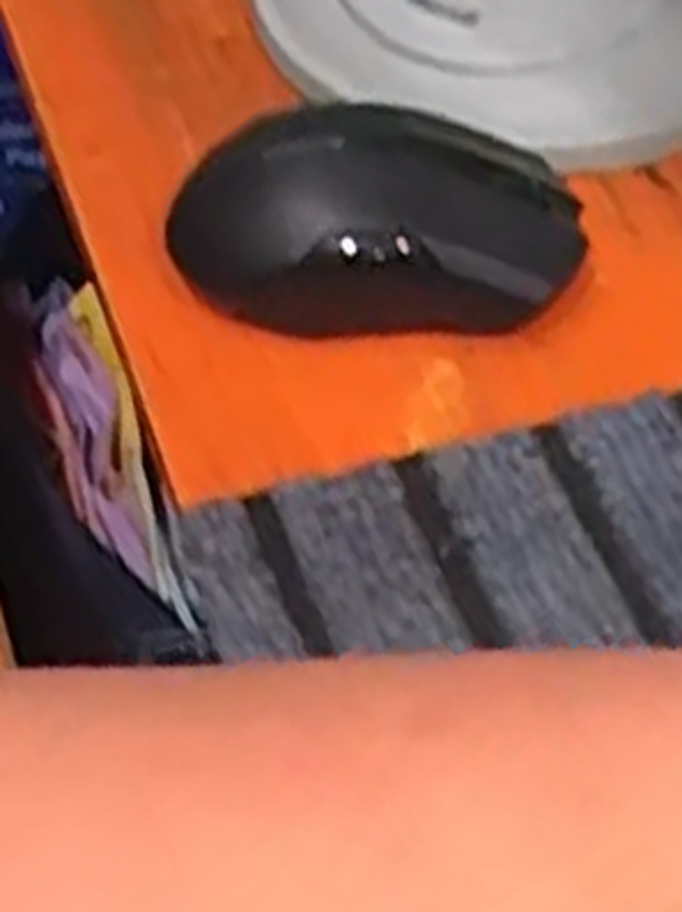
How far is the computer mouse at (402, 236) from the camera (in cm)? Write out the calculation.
Edge pixels: (164, 226), (584, 226)
True span ≈ 10.2 cm
Span in pixels = 584 - 164 = 420 px
Focal length ≈ 1700 px
Distance from the camera = focal length × true span / span in pixels = 1700 × 10.2 / 420 = 41.3 cm
